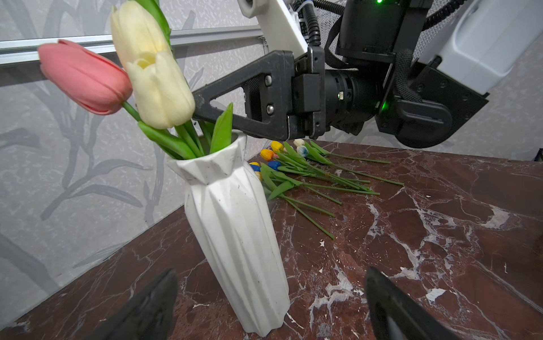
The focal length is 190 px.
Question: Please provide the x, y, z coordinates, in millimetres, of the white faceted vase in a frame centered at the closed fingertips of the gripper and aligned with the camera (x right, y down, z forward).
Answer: (-36, -17, 68)

